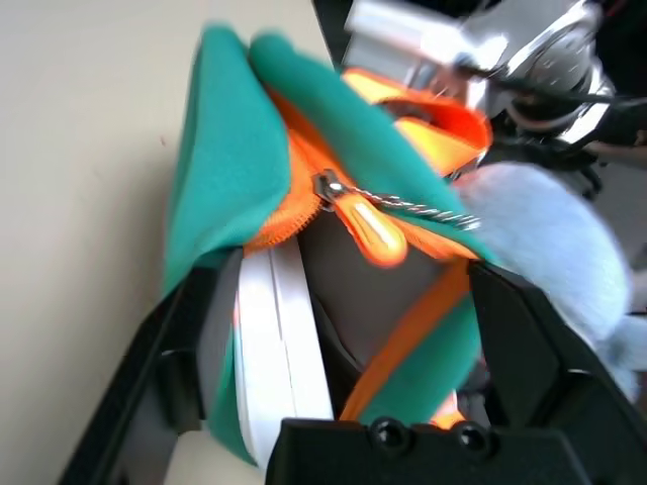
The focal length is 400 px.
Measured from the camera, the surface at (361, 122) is 12.9 centimeters away.
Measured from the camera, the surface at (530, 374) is 8.8 centimeters away.
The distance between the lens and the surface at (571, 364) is 7.7 centimeters.
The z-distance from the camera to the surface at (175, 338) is 7.8 centimeters.
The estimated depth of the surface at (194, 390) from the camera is 8.0 centimeters.
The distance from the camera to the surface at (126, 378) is 6.9 centimeters.
